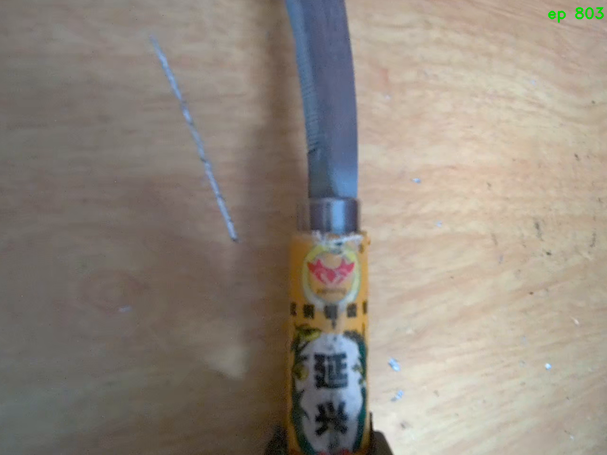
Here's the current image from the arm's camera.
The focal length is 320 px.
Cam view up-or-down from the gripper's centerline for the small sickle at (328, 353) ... up
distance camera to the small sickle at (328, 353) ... 3 in
